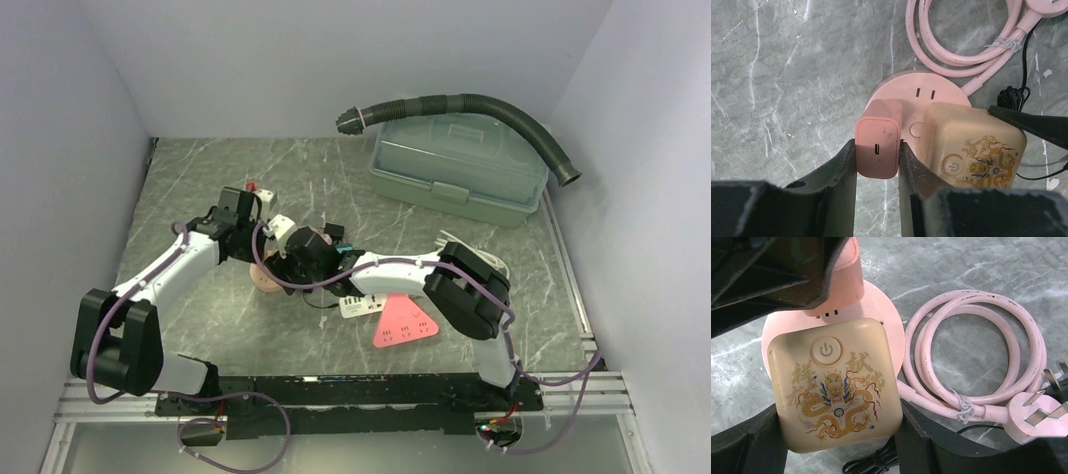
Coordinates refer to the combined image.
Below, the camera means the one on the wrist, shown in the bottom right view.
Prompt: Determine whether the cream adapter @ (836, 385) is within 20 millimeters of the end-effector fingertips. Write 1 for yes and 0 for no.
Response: 0

